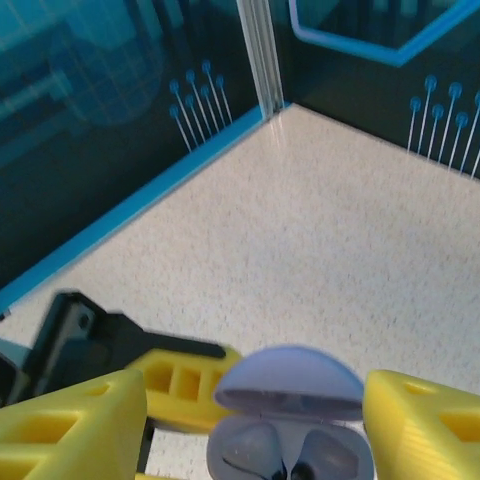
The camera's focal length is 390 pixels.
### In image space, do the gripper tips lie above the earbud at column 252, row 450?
yes

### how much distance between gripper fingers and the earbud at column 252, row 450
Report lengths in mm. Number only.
31

